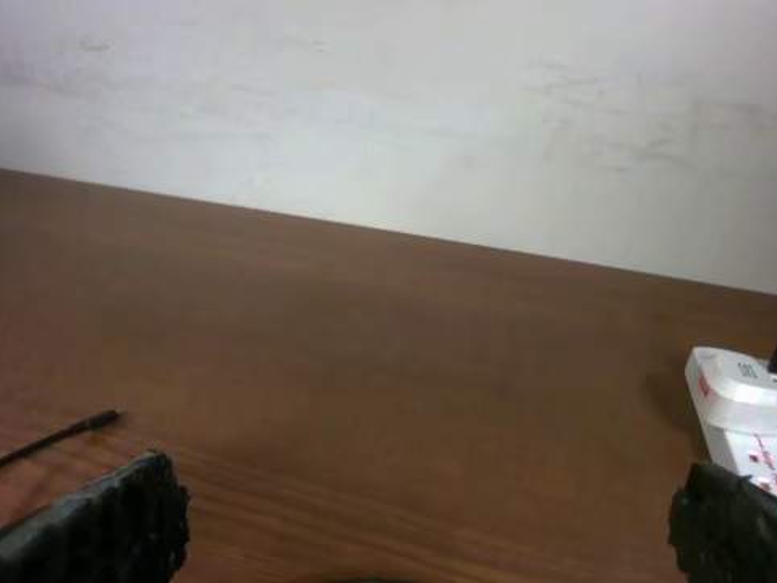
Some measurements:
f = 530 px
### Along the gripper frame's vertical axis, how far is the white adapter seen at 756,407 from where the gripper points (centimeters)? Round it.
13 cm down

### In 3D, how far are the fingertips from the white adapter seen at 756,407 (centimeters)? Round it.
about 31 cm

